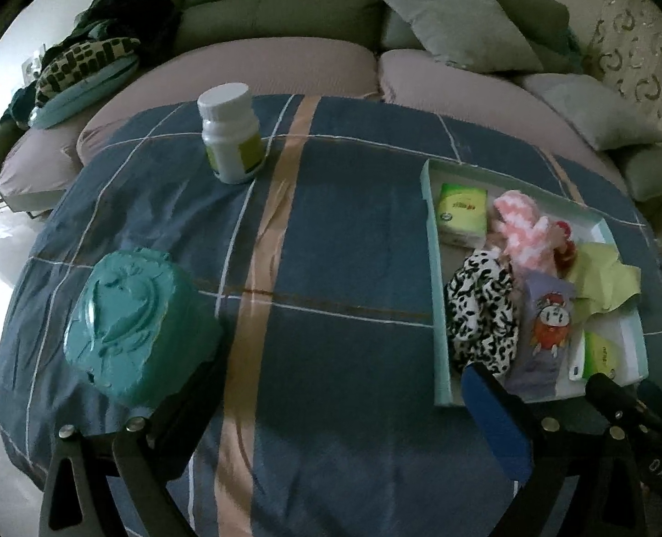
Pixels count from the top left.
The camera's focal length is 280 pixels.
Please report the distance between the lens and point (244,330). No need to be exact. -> Approximately 19 centimeters
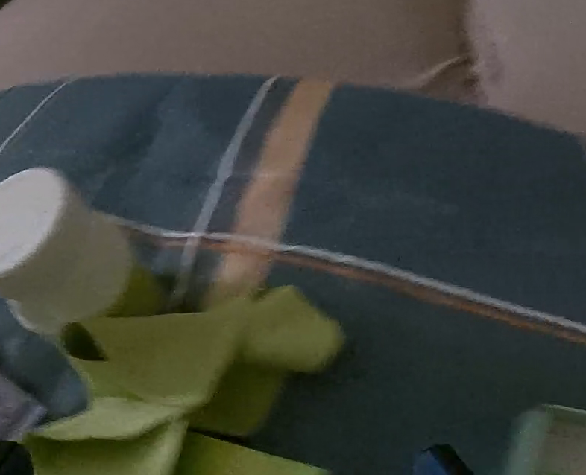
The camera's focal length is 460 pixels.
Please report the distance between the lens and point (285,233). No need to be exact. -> Approximately 23 centimeters
